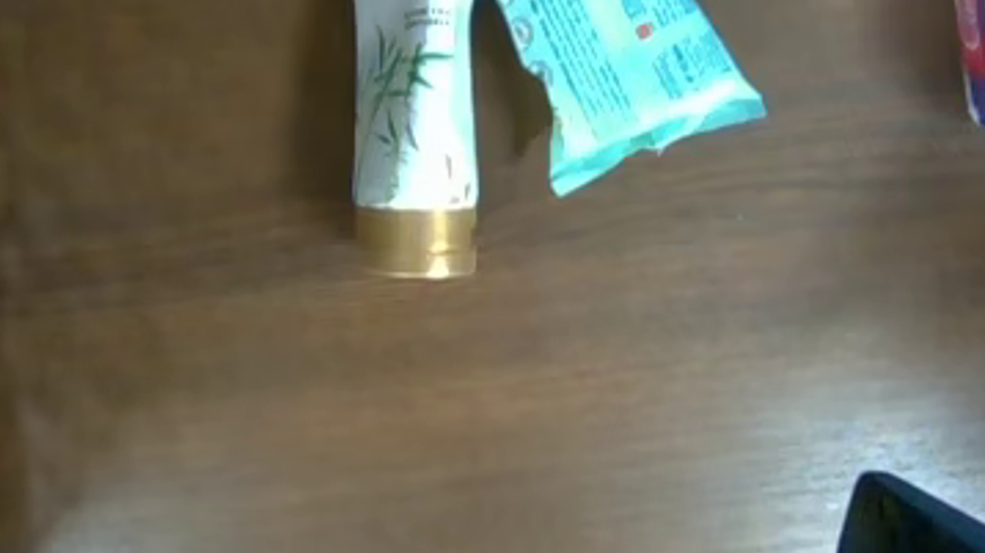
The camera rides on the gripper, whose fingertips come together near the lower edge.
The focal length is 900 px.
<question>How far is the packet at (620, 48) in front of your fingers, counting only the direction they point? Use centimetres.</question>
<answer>25.3 cm.</answer>
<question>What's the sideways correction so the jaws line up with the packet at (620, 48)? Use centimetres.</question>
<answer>Right: 7.9 cm.</answer>
